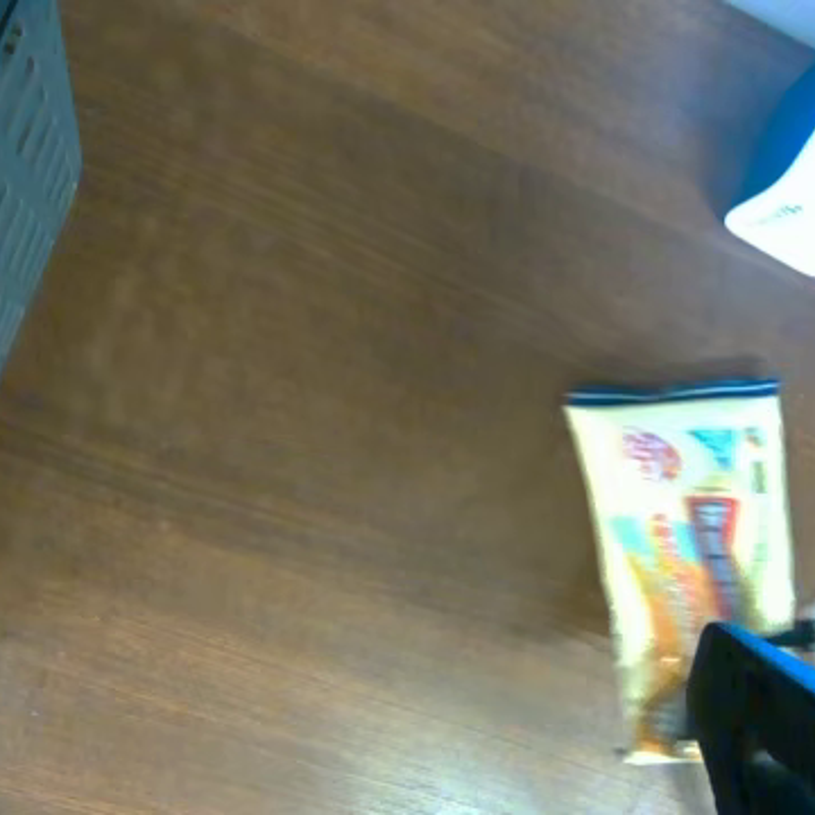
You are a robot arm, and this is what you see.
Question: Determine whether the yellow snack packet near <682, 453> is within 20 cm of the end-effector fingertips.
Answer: No.

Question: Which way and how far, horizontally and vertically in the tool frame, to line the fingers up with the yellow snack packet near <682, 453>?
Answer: Right: 20.9 cm, down: 14.6 cm.

